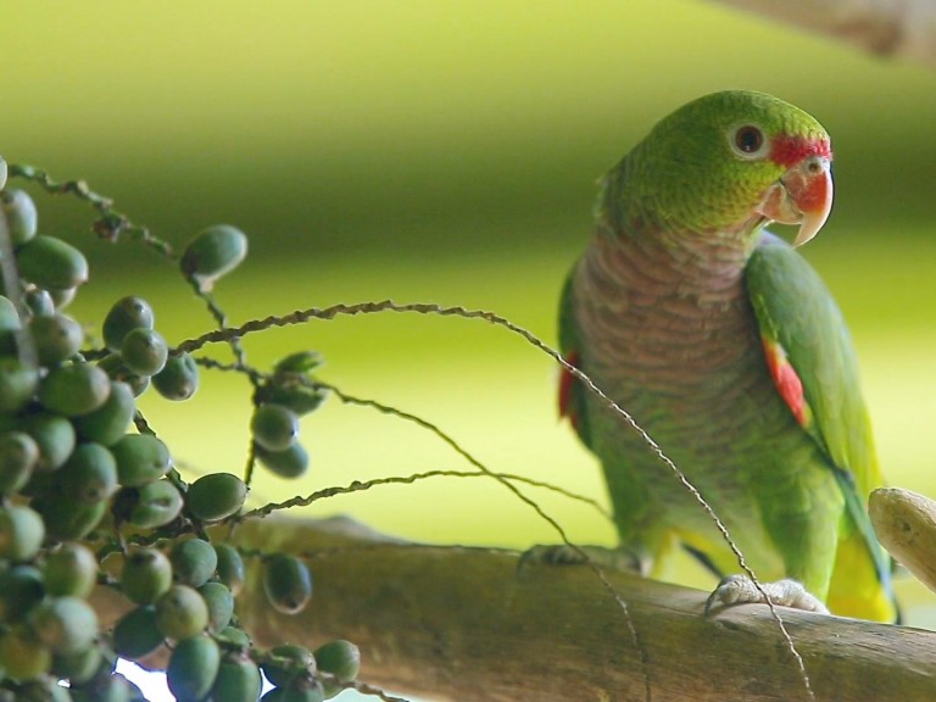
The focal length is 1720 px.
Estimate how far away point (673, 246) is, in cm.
78.0
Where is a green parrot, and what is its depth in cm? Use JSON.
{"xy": [728, 361], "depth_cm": 79.2}
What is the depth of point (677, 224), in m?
0.773
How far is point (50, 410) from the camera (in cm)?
48.5
